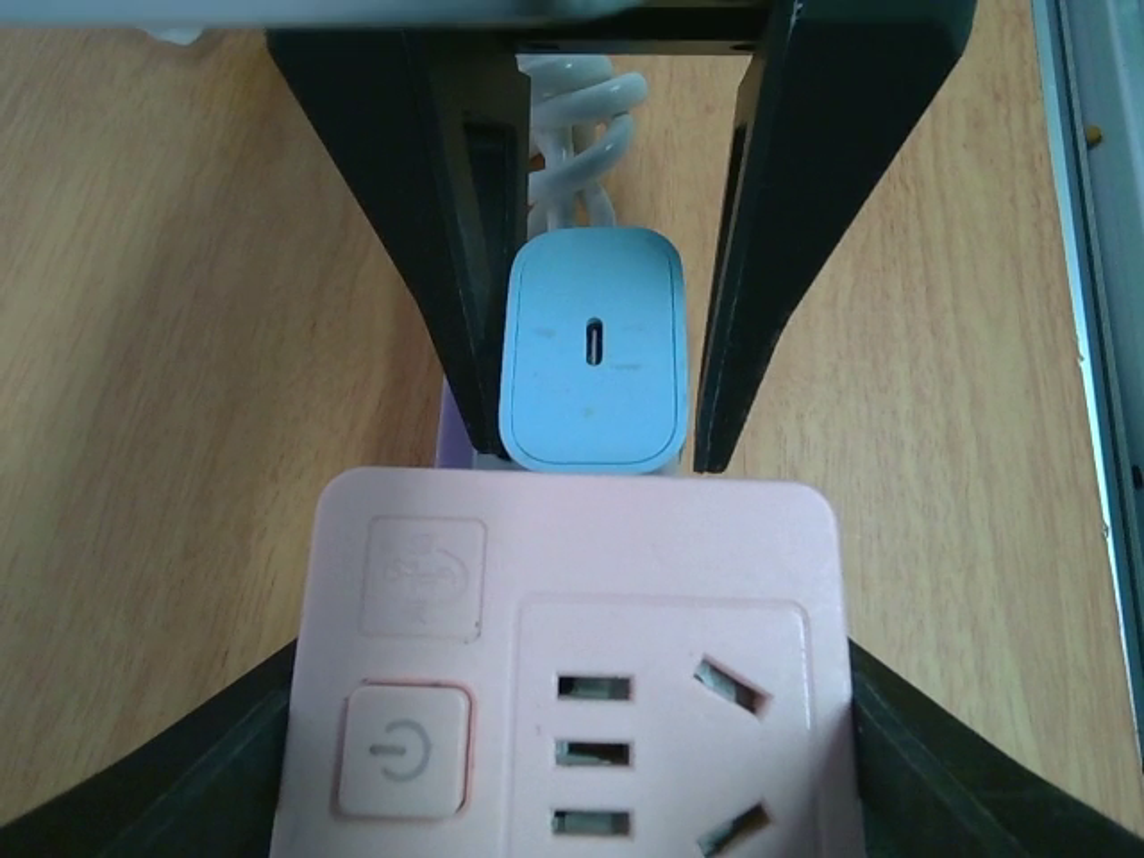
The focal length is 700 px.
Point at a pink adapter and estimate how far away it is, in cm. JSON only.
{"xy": [562, 665], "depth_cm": 6.9}
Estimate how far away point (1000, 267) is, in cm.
20.2
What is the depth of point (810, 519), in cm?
7.4
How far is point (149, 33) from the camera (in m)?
0.220
